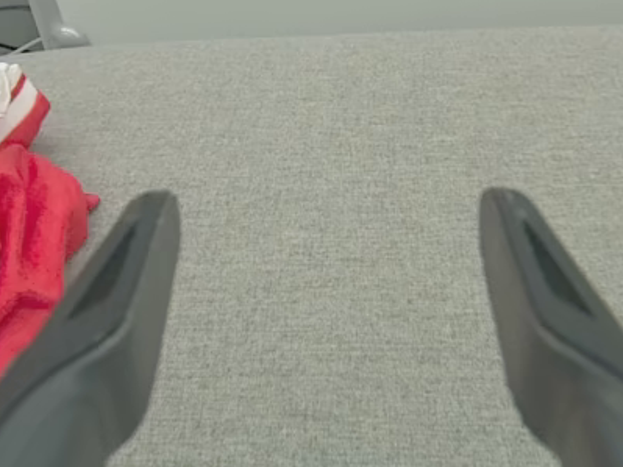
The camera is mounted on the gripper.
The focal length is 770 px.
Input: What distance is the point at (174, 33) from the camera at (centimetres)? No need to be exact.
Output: I'd say 72 centimetres.
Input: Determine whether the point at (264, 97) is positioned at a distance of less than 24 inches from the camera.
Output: Yes.
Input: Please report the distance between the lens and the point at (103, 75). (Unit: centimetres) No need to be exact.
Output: Somewhere near 44 centimetres.
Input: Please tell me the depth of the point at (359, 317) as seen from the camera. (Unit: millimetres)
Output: About 279 millimetres from the camera.
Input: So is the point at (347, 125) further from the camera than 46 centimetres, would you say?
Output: No.
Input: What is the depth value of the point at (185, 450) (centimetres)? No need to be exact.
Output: That's 25 centimetres.
